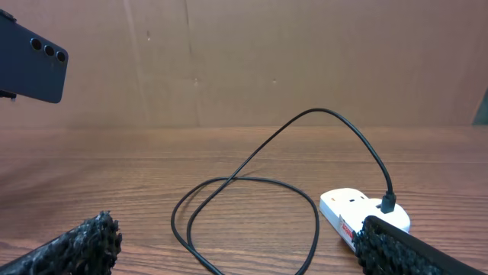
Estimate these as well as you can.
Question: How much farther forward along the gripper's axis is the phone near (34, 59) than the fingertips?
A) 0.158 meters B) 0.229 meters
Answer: B

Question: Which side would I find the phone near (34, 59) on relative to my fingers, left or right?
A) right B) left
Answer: B

